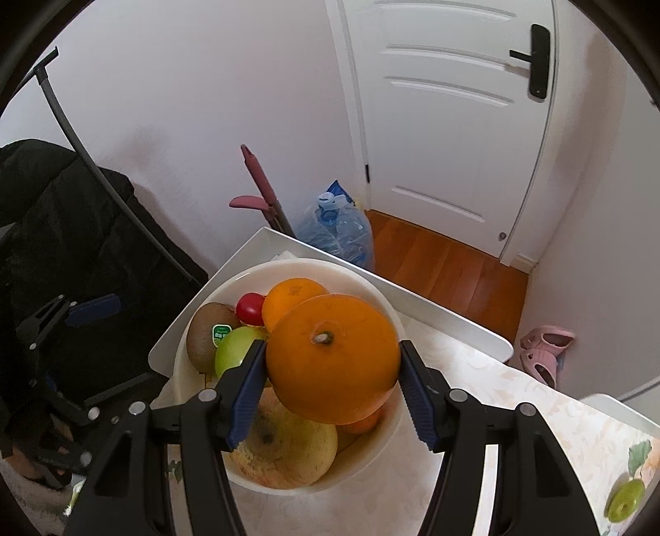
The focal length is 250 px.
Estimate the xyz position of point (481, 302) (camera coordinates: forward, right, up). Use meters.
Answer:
(0.948, 0.641, -0.095)

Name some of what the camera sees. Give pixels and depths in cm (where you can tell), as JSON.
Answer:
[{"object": "small green fruit", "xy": [625, 499]}, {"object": "bowl", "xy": [371, 289], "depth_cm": 20.1}]

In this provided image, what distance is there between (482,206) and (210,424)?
3.765ft

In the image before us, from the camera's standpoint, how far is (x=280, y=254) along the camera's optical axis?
0.919ft

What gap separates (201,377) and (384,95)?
1.050 m

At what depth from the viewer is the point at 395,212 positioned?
1275mm

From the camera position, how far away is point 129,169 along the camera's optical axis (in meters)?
0.404

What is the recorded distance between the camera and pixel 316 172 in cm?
96.1

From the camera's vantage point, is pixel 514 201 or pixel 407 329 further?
pixel 514 201

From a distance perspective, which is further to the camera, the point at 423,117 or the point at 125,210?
the point at 423,117

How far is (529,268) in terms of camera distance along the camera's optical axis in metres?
0.938

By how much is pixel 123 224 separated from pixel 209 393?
461 millimetres

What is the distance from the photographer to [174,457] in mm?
163

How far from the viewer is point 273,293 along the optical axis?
0.196 m

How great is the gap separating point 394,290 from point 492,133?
86.1 cm

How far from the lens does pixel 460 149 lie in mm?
784

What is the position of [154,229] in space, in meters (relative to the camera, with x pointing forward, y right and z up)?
(0.435, -0.373, 0.108)

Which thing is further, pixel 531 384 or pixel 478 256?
pixel 478 256
